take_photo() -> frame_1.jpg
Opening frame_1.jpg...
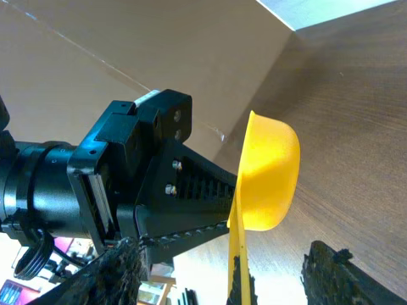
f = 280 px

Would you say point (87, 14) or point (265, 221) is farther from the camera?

Point (87, 14)

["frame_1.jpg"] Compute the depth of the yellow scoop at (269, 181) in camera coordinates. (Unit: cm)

13.3 cm

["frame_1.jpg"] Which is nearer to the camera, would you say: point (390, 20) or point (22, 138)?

Point (390, 20)

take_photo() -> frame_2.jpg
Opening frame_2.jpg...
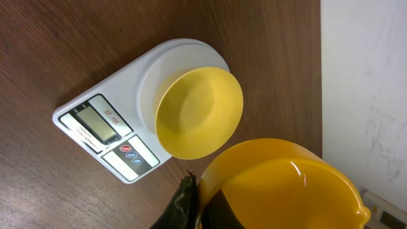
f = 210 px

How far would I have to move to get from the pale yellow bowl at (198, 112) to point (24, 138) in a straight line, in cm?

21.0 cm

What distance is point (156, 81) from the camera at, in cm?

24.9 cm

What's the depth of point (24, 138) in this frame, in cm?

23.4 cm

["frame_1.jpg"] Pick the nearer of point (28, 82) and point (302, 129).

Point (302, 129)

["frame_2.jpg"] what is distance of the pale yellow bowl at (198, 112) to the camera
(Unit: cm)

29.5 cm

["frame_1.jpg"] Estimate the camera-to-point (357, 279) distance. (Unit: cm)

6.3 cm

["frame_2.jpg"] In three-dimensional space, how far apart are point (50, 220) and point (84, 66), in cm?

22.6 cm

